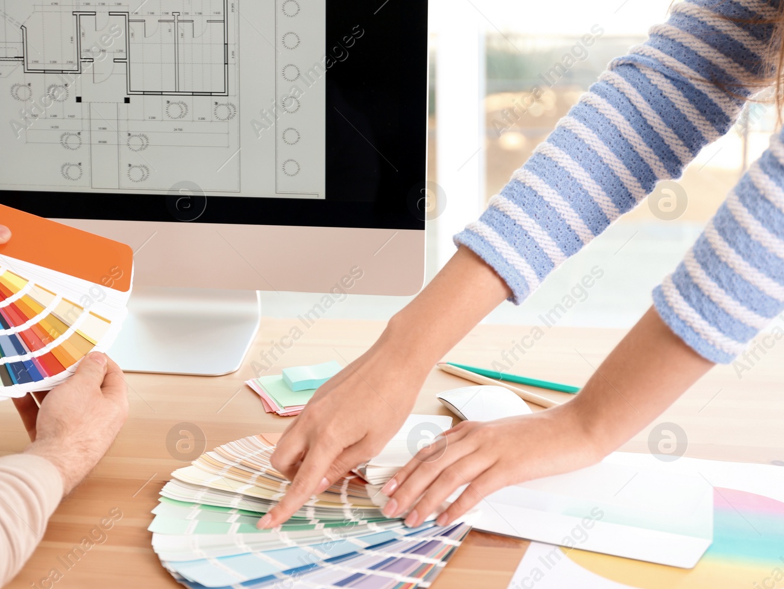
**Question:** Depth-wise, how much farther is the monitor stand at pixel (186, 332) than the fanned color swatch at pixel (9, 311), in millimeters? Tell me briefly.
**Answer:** 217mm farther.

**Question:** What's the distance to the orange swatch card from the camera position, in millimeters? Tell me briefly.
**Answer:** 827mm from the camera.

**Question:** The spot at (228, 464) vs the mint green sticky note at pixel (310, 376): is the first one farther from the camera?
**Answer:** No.

